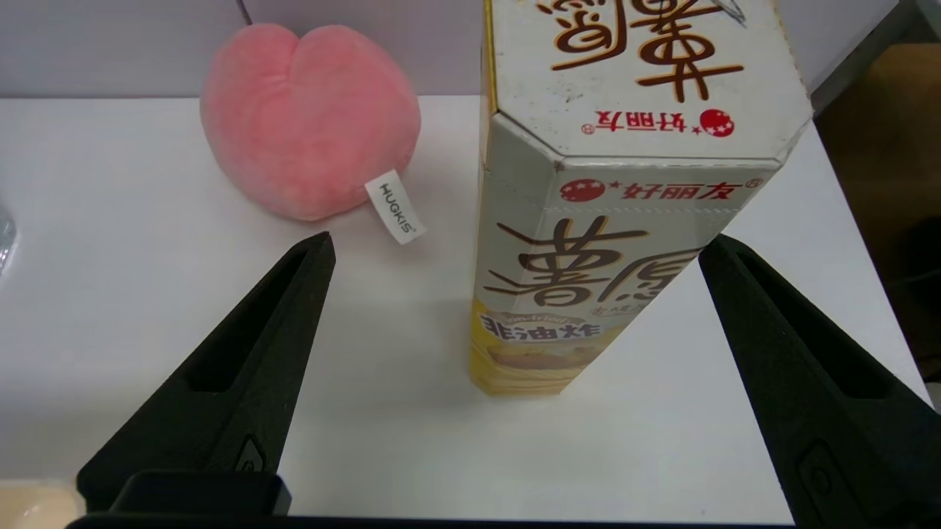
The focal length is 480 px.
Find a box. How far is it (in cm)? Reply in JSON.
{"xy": [645, 107], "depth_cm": 8.4}
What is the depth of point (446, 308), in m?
0.293
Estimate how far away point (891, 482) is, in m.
0.062
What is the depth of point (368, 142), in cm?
26.3
